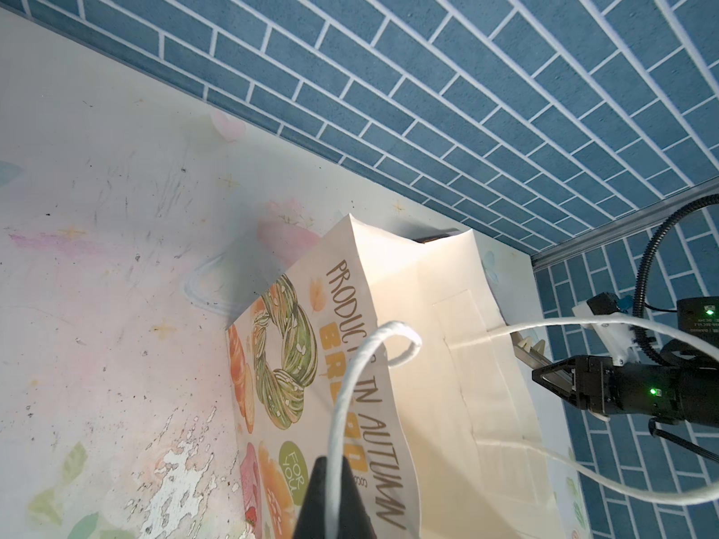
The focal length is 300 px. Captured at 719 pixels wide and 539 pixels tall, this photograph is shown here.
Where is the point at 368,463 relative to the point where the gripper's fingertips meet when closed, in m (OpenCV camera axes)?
(0.014, 0.019, 0.034)

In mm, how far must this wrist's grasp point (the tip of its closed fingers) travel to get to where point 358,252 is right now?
87

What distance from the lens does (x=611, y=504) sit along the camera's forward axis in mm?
667

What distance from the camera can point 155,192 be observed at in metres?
0.370

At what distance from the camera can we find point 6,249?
266mm

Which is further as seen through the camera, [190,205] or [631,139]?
[631,139]

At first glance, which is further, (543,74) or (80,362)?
(543,74)

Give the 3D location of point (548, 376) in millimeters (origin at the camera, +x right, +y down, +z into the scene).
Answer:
(259, 140, 435)

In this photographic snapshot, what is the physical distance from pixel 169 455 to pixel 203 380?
0.246ft

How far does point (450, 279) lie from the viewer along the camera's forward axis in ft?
0.817

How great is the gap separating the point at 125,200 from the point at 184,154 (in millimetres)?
104

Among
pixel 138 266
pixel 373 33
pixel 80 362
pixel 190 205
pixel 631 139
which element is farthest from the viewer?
pixel 631 139

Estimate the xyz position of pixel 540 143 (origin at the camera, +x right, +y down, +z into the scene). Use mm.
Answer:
(326, -211, 601)

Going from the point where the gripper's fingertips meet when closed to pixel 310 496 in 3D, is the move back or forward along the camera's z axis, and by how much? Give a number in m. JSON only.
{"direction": "back", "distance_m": 0.019}

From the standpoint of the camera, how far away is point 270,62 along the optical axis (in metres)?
0.459

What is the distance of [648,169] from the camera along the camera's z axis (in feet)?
2.185

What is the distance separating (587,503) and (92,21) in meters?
1.223

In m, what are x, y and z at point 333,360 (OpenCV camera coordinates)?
(-0.014, 0.045, 0.154)

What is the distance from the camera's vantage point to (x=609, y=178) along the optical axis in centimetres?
68.3

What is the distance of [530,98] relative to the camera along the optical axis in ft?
1.717

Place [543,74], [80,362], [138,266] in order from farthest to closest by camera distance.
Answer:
[543,74] → [138,266] → [80,362]

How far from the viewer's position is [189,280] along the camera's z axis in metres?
0.355

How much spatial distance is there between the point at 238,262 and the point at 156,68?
0.315 m

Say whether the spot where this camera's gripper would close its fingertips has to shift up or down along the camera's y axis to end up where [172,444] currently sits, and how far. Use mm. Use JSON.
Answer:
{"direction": "down", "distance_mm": 114}

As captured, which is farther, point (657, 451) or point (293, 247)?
point (657, 451)

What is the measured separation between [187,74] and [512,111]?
0.526m

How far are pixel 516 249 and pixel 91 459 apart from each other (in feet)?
3.141
